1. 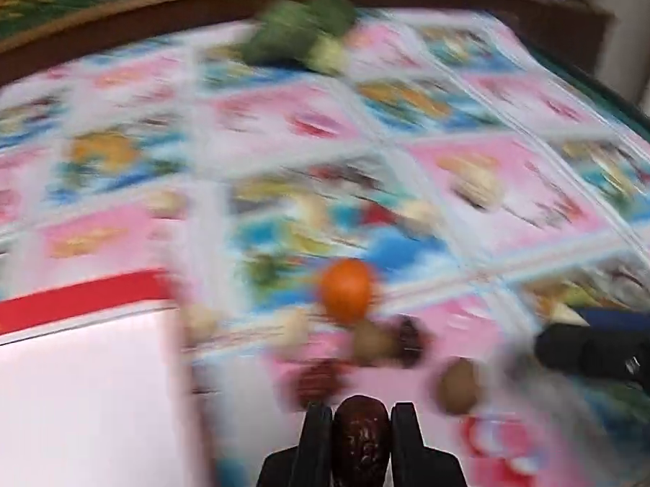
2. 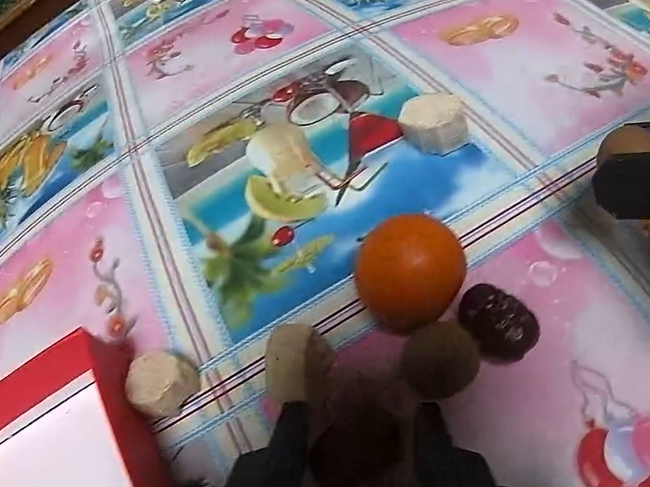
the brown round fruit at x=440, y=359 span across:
0.9 inches.
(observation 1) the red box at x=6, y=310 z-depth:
7.1 inches.
